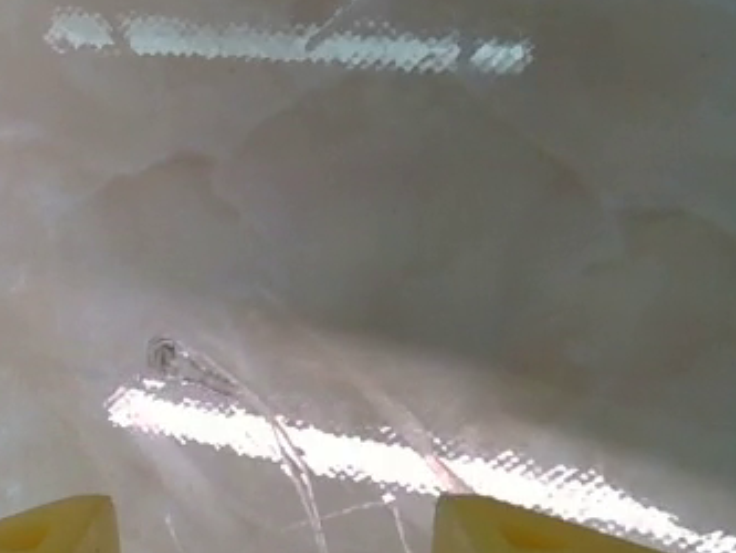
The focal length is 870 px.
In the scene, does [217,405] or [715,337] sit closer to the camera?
[715,337]

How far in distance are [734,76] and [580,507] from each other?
0.181 ft

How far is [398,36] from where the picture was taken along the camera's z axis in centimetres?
10.3

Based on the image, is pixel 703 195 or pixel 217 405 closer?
pixel 703 195

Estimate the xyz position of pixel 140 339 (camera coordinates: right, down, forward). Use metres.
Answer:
(-0.033, 0.009, 0.125)

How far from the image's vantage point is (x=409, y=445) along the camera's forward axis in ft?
0.388

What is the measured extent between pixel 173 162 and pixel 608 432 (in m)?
0.065

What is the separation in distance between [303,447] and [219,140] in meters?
0.044

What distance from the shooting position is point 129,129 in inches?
4.57

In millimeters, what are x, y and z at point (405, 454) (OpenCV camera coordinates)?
(5, 23, 119)

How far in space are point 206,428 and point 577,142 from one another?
6.5cm

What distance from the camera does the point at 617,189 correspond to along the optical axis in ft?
0.335

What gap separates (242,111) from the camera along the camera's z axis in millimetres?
111

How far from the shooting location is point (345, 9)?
0.341ft

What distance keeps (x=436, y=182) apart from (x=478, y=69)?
1.4 centimetres

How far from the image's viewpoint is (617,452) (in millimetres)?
111

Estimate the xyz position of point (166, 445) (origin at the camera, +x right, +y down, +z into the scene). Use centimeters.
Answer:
(-3.0, 2.5, 12.9)

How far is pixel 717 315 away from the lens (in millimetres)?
103

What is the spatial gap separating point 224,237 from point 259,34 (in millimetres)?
28

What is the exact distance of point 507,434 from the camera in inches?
4.49
